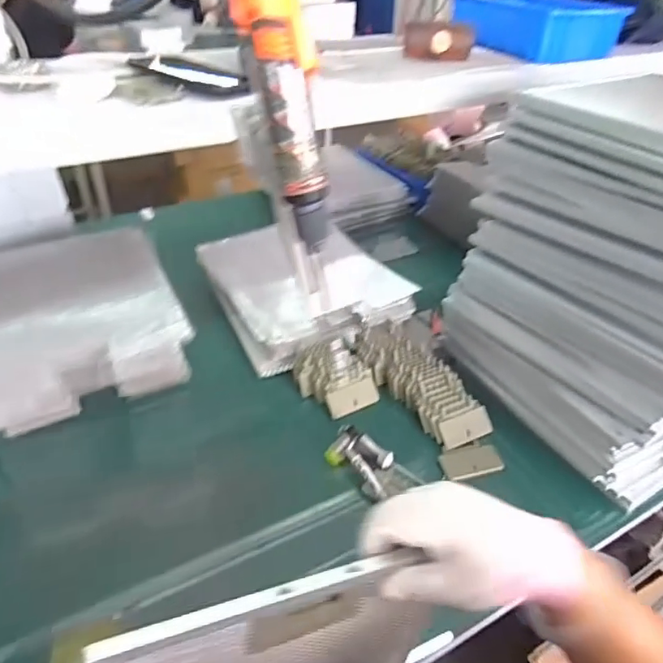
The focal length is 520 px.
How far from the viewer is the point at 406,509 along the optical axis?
0.394 meters

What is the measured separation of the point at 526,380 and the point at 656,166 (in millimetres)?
337

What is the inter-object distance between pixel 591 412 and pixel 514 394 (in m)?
0.131

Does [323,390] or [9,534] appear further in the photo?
[9,534]

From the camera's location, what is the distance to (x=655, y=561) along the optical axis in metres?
0.856

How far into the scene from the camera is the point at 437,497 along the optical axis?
1.327 feet

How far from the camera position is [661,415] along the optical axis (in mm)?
612

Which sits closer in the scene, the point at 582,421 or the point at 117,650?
the point at 117,650

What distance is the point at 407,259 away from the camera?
5.013 ft

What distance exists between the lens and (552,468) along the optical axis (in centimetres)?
80.7

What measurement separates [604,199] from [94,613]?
1066mm

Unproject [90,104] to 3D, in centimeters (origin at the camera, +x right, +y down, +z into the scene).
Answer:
(-26.3, -24.9, 56.3)

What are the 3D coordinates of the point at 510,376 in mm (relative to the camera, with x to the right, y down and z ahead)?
(266, 65, 786)

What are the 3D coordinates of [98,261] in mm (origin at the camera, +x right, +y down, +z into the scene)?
(-397, -120, 889)

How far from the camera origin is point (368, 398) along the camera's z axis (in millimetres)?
837

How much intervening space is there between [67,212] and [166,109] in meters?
0.505

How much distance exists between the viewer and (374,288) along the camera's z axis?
1010 millimetres

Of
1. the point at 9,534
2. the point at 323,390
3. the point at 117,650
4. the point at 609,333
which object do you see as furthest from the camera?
the point at 9,534

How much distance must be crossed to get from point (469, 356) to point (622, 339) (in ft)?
0.848

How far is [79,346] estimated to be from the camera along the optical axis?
2.392ft

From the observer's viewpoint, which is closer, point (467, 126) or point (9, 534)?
point (9, 534)

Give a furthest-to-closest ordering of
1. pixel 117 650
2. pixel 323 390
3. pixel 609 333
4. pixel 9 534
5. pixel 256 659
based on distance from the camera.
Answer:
pixel 9 534 → pixel 323 390 → pixel 609 333 → pixel 256 659 → pixel 117 650

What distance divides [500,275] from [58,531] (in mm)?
873
